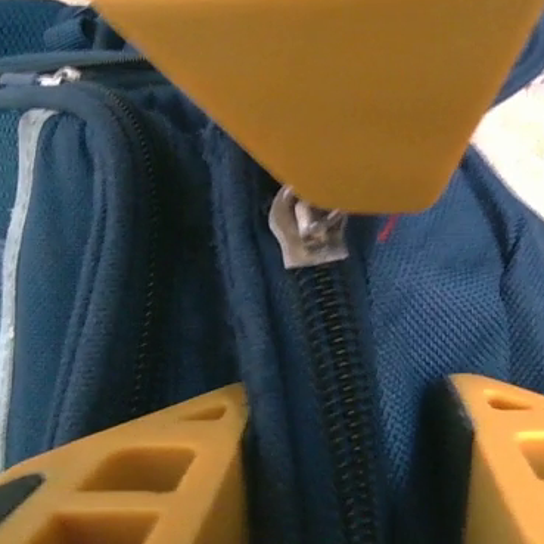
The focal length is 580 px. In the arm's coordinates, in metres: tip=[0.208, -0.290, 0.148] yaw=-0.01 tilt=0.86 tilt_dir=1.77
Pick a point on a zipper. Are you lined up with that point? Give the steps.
Zipper: pixel (325, 329)
Where the gripper would land if lowered vertically: (360, 410)
Error right in the picture: about -0.001 m
Error up in the picture: about 0.010 m
Picture right, in the arm's axes = (cos(yaw), sin(yaw)) = (cos(-0.01), sin(-0.01)) = (1.000, -0.010)
Picture up, in the arm's axes = (-sin(yaw), cos(yaw)) = (0.010, 1.000)
Move = error right * picture right + error up * picture up = -0.001 * (1.000, -0.010) + 0.010 * (0.010, 1.000) = (-0.001, 0.010) m
New position = tip + move = (0.208, -0.290) + (-0.001, 0.010) = (0.207, -0.280) m
Distance to move = sqrt((-0.001)^2 + 0.010^2) = 0.010 m
Lined up (within 0.02 m)? 0.010 < 0.02, so yes
